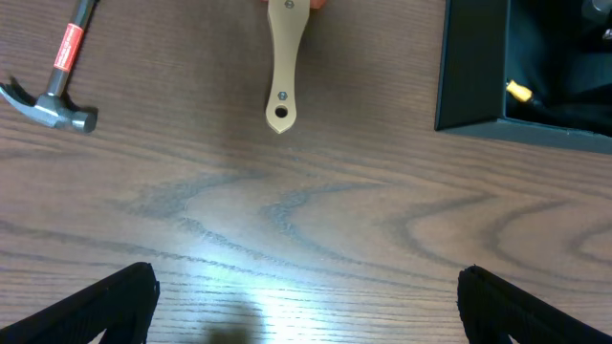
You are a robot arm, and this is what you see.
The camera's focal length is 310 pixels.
Current distance from fingertips to the hammer @ (48, 111)? Answer in a sentence. The distance from the fingertips to the hammer @ (48, 111) is 245mm.
